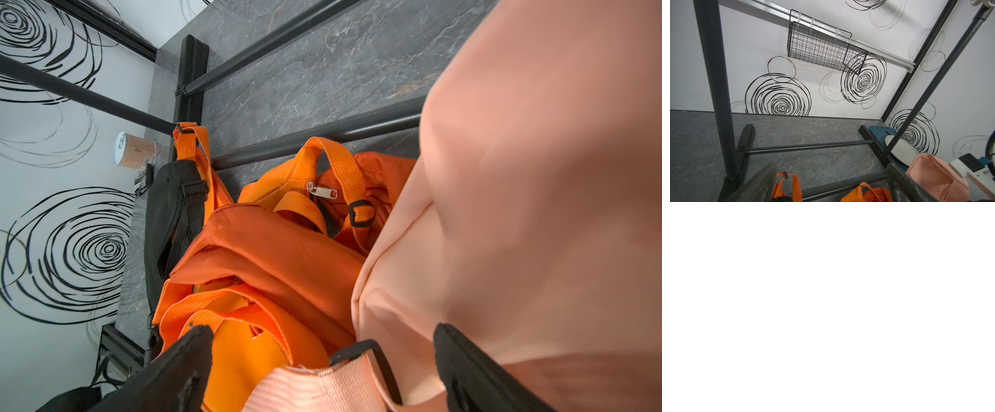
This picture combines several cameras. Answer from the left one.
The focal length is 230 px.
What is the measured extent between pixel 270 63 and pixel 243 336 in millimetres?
363

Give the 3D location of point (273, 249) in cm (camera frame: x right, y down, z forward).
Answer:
(-3.7, 3.1, 17.1)

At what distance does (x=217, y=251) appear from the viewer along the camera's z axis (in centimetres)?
20.3

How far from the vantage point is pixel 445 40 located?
224 millimetres

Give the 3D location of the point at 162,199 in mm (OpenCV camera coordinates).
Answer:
(-263, -9, 374)

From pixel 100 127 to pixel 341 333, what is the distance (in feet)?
2.623

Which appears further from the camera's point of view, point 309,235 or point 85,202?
point 85,202

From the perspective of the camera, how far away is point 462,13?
0.717 ft

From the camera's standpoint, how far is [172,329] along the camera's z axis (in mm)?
245

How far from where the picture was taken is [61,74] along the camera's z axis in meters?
0.552

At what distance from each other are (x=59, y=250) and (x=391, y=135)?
0.773m

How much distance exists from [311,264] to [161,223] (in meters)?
0.330

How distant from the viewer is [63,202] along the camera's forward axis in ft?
1.802

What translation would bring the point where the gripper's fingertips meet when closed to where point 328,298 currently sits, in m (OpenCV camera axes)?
(0.002, 0.009, 0.062)

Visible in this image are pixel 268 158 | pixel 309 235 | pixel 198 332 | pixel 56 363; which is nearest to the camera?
pixel 198 332

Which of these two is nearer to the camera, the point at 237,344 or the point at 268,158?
the point at 237,344

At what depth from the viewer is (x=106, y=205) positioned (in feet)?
2.013

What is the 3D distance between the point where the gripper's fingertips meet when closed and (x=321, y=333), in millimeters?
74

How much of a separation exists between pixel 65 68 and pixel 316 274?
2.680 ft

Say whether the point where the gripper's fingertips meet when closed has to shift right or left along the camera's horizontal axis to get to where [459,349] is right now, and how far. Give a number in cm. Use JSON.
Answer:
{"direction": "right", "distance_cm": 4.5}

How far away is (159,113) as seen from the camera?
1.928 ft

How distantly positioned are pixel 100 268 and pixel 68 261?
0.064 m

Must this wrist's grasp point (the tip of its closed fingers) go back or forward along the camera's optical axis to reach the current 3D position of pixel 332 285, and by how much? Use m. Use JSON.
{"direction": "forward", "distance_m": 0.064}

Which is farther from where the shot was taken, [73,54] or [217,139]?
[73,54]

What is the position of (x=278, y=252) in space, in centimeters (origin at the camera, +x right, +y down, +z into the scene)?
(-3.3, 3.3, 16.9)

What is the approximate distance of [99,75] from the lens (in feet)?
1.998

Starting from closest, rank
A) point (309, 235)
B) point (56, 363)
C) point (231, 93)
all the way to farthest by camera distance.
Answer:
point (309, 235), point (231, 93), point (56, 363)
